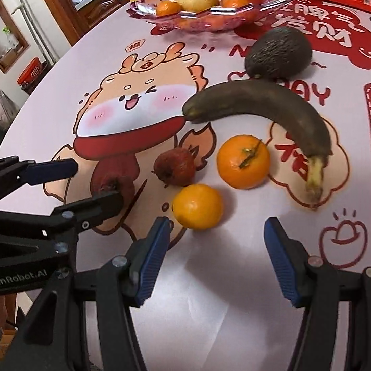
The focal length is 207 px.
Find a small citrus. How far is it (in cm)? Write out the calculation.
Pixel: (197, 206)
Edges: (171, 207), (224, 207)
Apparent size = 224 - 171 = 53 px
Actual size ~ 3.6 cm
Distance from the camera = focal length * actual size / apparent size = 207 * 3.6 / 53 = 14.1 cm
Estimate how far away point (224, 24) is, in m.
0.21
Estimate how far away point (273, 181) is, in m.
0.16
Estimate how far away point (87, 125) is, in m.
0.22
